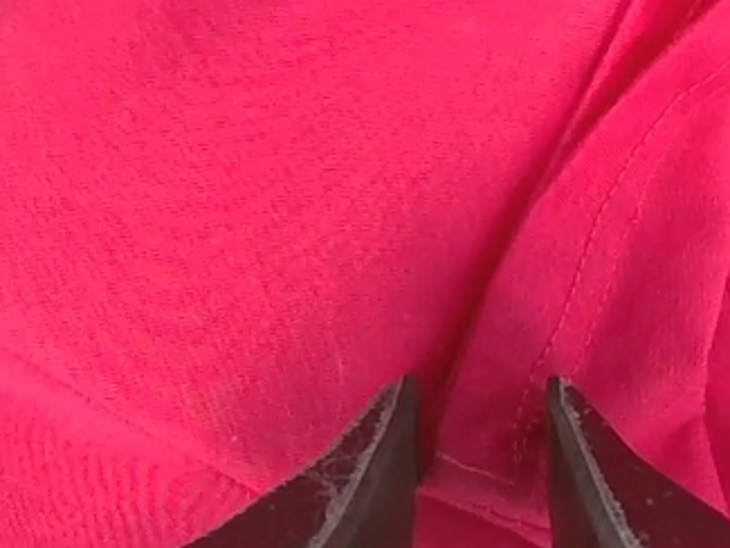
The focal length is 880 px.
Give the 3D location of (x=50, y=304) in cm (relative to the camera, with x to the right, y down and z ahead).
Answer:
(-4.9, 0.5, 14.5)

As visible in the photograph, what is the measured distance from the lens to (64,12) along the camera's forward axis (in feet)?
0.469

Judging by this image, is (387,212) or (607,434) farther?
(387,212)

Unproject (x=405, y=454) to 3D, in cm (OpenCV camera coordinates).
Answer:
(0.6, 2.5, 12.2)

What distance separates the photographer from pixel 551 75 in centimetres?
15.3

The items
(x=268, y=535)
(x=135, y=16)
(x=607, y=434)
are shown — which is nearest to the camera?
(x=268, y=535)

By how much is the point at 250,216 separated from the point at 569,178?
0.182 ft

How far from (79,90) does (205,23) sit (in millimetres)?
22

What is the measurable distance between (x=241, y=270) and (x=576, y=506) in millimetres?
74

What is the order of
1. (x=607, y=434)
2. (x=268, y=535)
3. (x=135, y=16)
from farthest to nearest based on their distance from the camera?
(x=135, y=16), (x=607, y=434), (x=268, y=535)

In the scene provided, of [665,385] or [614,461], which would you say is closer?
[614,461]

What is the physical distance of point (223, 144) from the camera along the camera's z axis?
0.148m

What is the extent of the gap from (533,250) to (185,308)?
0.195 feet

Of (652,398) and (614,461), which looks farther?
(652,398)

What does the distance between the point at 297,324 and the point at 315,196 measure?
2.2cm

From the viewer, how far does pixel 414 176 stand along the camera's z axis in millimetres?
151

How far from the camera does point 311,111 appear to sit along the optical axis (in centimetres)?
14.8

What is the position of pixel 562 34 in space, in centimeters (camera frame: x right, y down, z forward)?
(3.5, -4.2, 15.3)

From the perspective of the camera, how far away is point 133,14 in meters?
0.144

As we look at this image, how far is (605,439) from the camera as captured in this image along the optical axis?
0.369 ft

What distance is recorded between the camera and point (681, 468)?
15.4 cm

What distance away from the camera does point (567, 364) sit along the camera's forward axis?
0.154 meters
